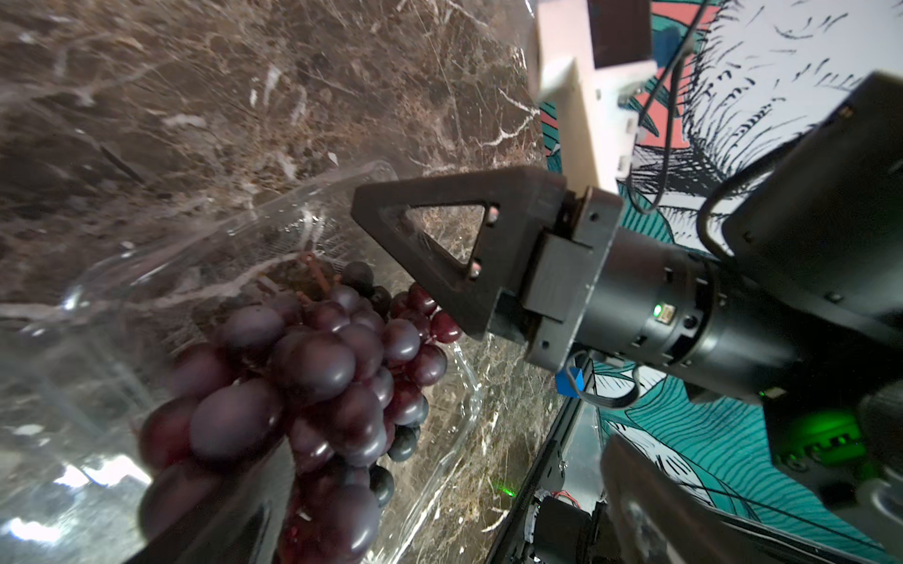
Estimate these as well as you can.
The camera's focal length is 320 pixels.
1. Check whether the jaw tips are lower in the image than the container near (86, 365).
yes
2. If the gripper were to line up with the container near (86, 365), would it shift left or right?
left
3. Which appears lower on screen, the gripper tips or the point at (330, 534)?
the point at (330, 534)
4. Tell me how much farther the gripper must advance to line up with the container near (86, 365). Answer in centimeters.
3.0 centimeters
